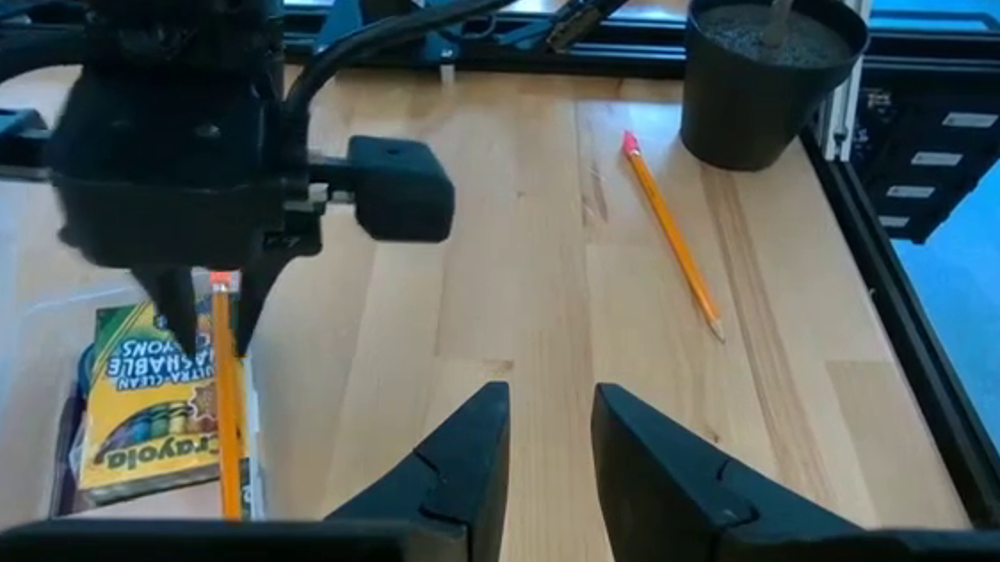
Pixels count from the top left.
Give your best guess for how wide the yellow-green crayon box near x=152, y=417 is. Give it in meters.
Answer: 0.057 meters.
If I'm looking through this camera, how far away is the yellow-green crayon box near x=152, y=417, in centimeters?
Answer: 26.8 centimeters.
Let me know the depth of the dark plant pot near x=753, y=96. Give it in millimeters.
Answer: 385 millimeters.
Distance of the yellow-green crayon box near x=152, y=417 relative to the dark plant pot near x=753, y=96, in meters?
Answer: 0.404 meters.
